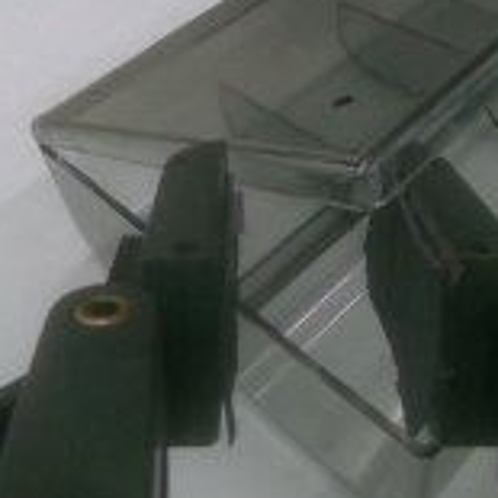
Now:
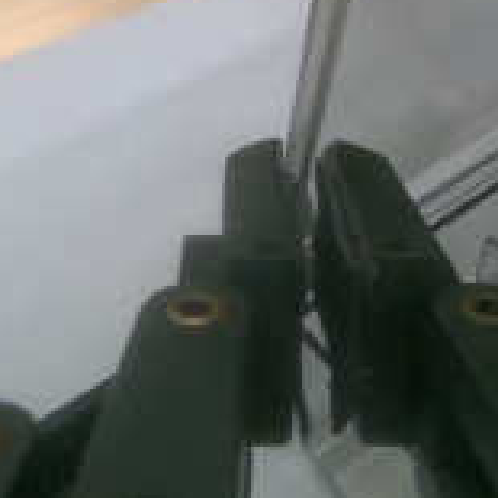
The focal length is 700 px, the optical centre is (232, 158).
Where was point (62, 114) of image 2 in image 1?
out of view
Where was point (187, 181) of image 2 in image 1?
[27, 106]
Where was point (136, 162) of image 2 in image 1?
out of view
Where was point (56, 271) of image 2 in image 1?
out of view
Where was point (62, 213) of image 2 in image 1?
out of view
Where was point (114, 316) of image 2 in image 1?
out of view
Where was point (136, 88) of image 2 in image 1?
out of view
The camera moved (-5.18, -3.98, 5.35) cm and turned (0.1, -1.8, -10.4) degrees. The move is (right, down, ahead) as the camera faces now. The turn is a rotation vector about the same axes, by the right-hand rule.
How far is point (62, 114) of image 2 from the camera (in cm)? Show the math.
Match in image 1: out of view, so can't triangulate
Estimated depth ≈ 24.1 cm
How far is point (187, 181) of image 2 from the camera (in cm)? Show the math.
Match in image 1: (27, 106)
Lens distortion: small
Without the rotation = (27, 106) rotated by (-0.1, 1.8, 10.4) degrees = (63, 74)
Parallax in x = 63 - 187 = -124 px
Pixels from centre = 63 - 232 = -169 px
Depth = (focal length × move right - pixels from centre × move ahead) / parallax = (700 × (-5.18) - (-169) × 5.35) / (-124) = (-3626 - (-904.15)) / (-124) = -2721.85 / (-124) = 22.0 cm
